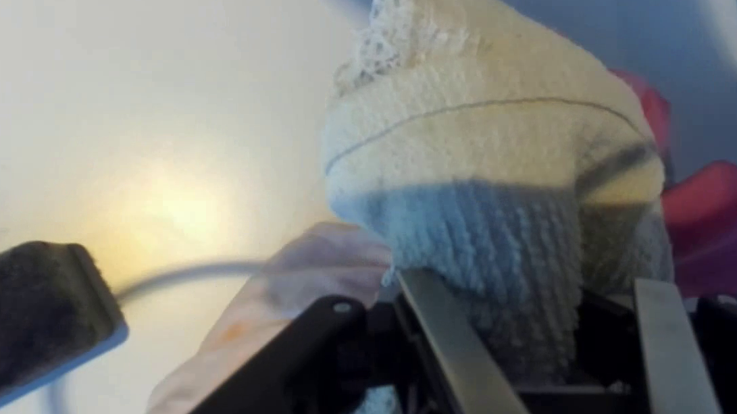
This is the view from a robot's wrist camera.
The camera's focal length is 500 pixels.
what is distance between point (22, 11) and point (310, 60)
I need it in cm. approx. 13.3 centimeters
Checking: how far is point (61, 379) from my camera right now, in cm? approx. 23.4 centimeters
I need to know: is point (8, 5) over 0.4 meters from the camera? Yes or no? no
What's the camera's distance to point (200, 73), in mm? approx. 248 millimeters
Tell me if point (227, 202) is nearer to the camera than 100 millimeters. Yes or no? no
